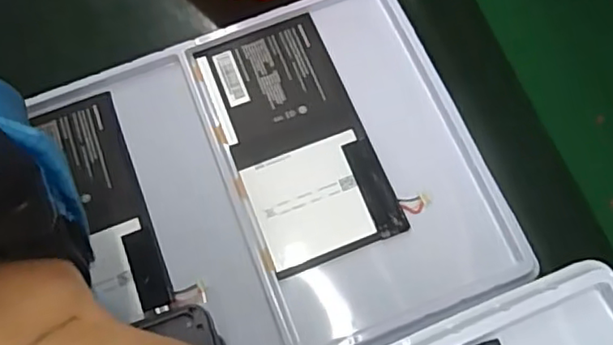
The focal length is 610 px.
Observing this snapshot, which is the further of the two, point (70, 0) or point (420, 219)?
point (70, 0)

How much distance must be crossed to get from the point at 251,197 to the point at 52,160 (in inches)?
5.97

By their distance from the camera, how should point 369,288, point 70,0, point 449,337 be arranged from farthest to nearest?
point 70,0 → point 369,288 → point 449,337

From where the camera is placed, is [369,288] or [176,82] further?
[176,82]

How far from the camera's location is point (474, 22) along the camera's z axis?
45.0 cm

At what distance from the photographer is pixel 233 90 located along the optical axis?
42.9 cm

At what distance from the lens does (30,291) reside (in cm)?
21.9

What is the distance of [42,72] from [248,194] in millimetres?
191

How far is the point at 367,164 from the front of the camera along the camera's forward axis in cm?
41.0

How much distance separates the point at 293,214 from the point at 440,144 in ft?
0.358

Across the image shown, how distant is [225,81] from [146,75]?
2.27 inches

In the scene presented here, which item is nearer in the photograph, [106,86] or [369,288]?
[369,288]

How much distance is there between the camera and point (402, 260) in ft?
1.279

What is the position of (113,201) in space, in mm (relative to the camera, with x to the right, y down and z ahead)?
(-129, 19, 405)

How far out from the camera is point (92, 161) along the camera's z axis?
414 mm

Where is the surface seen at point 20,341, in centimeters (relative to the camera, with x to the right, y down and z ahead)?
(-9.7, 5.7, 20.6)

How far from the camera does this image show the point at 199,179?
1.343 ft

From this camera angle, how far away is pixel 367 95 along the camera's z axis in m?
0.422

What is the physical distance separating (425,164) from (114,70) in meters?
0.229

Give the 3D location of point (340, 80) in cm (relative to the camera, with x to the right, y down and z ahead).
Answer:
(2.5, -6.6, 42.9)

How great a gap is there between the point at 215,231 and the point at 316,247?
0.068 m

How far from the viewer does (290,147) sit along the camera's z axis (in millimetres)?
414

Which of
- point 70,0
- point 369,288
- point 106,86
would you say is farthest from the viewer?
point 70,0
